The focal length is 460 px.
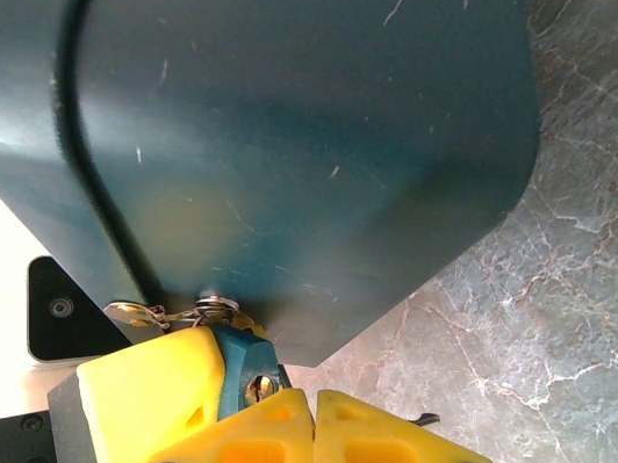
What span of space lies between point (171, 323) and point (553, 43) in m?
0.119

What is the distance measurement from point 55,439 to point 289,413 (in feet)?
0.326

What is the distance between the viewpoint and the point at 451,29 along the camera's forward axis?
0.069m

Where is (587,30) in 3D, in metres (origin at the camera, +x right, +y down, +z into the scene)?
(0.062, -0.045, 0.100)

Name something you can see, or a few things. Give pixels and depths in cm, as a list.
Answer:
- key (239, 360): 10.8 cm

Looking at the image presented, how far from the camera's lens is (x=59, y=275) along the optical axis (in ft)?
0.613

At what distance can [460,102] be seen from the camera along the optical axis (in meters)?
0.070

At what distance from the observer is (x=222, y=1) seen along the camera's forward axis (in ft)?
0.208

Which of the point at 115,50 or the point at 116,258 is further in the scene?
the point at 116,258

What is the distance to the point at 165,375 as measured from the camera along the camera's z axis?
10.6 centimetres

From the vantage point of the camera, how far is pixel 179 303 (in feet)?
0.364

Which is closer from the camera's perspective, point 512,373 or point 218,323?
point 218,323

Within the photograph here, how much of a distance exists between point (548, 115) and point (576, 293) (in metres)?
0.046

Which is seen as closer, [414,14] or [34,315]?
[414,14]

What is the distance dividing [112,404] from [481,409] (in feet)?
0.417

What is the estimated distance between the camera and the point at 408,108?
6.9 cm

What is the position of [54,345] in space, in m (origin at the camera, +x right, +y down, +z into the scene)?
(-0.100, 0.044, 0.177)

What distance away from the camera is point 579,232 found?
0.365 ft
